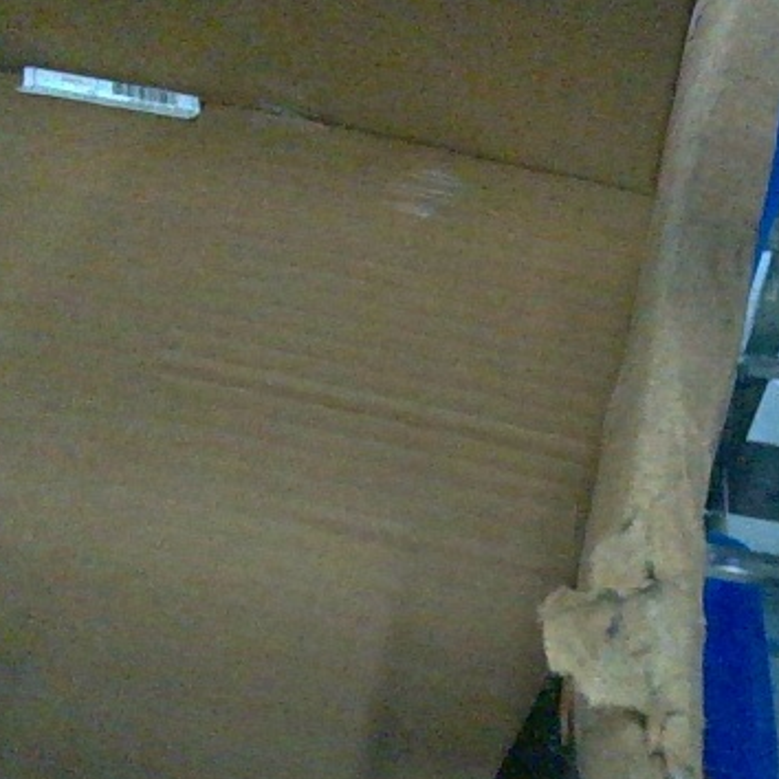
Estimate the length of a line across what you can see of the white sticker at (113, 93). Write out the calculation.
True size ~ 6.8 cm
Opposite edges: (20, 78), (198, 108)
Size in pixels = sqrt((198 - 20)**2 + (108 - 78)**2) = 181 px
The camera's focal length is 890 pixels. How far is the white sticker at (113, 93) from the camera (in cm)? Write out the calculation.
Depth = focal length * true size / size in pixels = 890 * 6.8 / 181 = 33.4 cm
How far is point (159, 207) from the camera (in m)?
0.306
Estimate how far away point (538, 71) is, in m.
0.278
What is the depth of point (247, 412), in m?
0.275
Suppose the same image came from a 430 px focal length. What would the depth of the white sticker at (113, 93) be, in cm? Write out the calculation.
Depth = focal length * true size / size in pixels = 430 * 6.8 / 181 = 16.2 cm
